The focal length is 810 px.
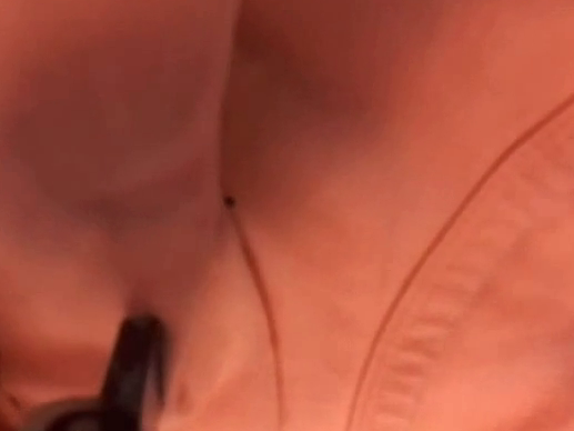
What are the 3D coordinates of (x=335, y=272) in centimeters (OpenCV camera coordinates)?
(0.9, 1.1, 15.8)

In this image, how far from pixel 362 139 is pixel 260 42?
24 mm

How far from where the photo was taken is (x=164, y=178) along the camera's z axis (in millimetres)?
137

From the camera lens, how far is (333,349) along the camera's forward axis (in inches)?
6.54

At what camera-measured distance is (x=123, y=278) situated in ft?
0.471

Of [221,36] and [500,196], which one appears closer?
[221,36]

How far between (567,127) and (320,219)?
0.147 feet

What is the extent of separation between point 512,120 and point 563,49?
14mm

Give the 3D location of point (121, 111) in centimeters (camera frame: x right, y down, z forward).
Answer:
(-2.7, -1.7, 12.9)

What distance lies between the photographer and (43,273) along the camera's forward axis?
141 mm

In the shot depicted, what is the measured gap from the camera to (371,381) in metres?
0.171

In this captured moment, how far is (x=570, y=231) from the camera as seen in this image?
15.3cm

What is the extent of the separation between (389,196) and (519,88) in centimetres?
2.8

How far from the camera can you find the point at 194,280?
0.149 meters

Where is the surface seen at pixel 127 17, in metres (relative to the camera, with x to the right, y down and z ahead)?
(-0.024, -0.030, 0.123)

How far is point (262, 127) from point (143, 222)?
0.087 ft

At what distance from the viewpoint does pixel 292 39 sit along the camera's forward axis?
13.7cm

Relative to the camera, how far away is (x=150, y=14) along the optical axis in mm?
123

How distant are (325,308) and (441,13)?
6.0 cm
